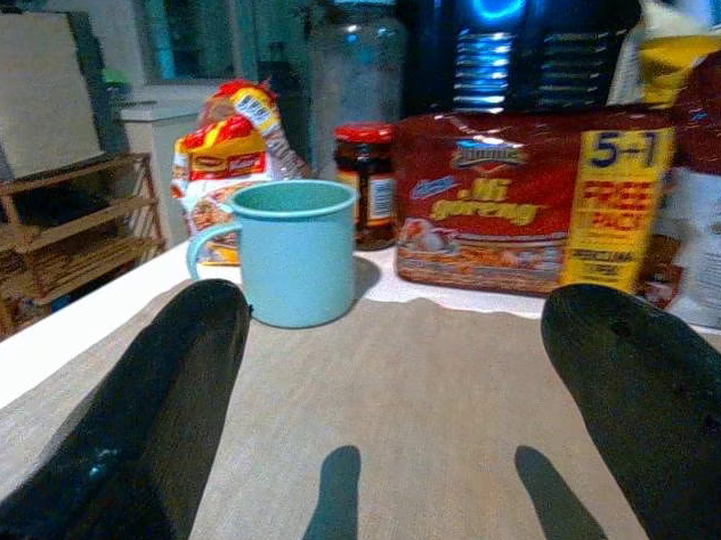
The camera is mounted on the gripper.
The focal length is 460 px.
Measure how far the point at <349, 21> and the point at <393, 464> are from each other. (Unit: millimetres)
~374 millimetres
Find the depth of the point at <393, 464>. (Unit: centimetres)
Estimated at 19.5 centimetres.
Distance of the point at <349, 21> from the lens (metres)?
I'd say 0.411 metres.
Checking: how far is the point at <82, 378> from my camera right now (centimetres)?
It's roughly 25.6 centimetres from the lens.
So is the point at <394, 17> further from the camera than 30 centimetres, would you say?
yes
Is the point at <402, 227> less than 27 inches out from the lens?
yes
